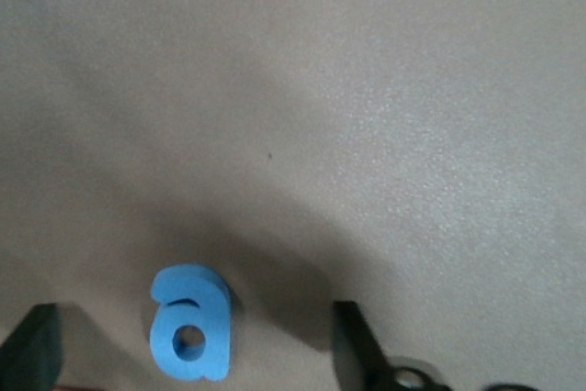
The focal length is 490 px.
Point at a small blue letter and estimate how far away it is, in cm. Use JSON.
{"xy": [191, 294], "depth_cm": 14.3}
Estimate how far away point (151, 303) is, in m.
0.15
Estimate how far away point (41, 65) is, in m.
0.14
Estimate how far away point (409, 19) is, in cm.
13.8
